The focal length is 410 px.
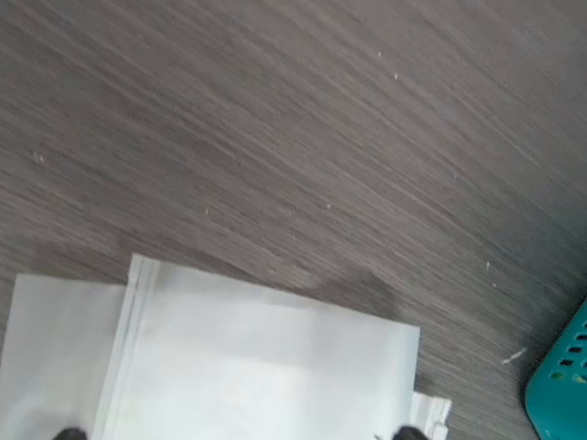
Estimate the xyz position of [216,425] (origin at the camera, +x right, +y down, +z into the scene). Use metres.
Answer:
(-0.034, 0.082, 0.172)

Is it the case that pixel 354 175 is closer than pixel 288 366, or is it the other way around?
pixel 288 366

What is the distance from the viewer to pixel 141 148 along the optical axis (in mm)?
165

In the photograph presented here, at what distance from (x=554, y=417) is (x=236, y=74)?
240 mm

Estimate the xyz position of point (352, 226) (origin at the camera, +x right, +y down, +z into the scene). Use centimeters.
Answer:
(2.8, 0.3, 21.7)

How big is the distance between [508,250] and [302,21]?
0.180m

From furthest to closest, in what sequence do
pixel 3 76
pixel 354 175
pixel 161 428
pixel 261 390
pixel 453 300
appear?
pixel 453 300 → pixel 354 175 → pixel 261 390 → pixel 161 428 → pixel 3 76

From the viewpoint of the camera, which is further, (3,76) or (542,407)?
(542,407)

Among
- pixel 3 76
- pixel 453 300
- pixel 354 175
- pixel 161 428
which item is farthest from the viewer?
pixel 453 300

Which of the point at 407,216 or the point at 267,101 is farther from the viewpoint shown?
the point at 407,216

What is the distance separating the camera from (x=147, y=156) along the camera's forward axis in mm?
167

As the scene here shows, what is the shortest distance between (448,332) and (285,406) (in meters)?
0.108

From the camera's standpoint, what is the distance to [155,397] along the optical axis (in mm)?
161

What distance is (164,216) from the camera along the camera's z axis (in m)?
0.169

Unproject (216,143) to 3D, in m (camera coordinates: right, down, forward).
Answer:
(-0.036, -0.033, 0.183)

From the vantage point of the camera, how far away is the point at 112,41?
0.162m

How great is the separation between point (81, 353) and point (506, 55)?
297mm

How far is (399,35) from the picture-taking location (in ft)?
0.796

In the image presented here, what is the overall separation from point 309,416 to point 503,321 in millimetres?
140

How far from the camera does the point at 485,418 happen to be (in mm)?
256

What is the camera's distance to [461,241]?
10.03 inches

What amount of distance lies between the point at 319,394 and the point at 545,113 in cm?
23.4

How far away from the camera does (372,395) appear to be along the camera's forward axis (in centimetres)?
21.5
